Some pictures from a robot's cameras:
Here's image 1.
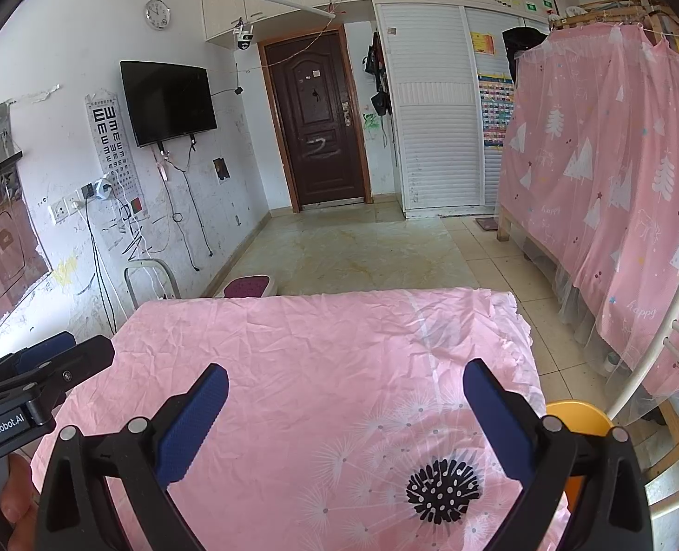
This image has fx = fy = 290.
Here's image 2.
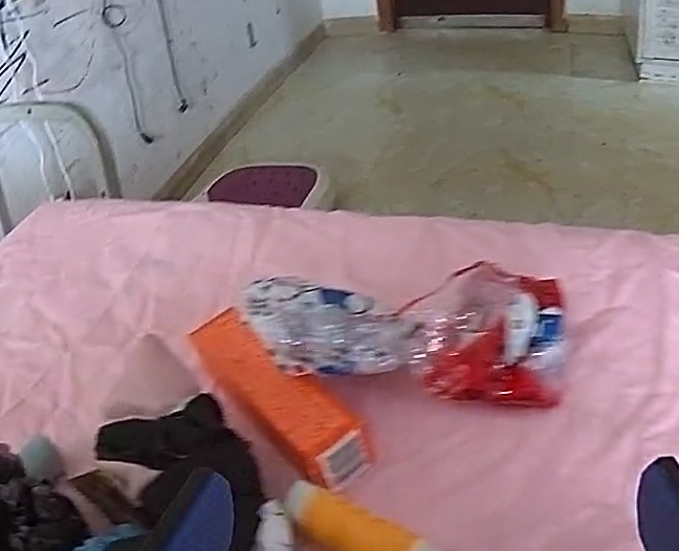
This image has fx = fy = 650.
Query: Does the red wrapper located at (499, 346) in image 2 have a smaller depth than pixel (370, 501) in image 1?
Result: no
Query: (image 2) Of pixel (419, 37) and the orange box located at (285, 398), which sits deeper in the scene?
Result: pixel (419, 37)
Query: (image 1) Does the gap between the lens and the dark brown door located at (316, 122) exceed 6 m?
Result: no
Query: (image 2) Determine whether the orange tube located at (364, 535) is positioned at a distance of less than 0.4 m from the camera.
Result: yes
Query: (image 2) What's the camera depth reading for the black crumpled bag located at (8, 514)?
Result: 0.2 m
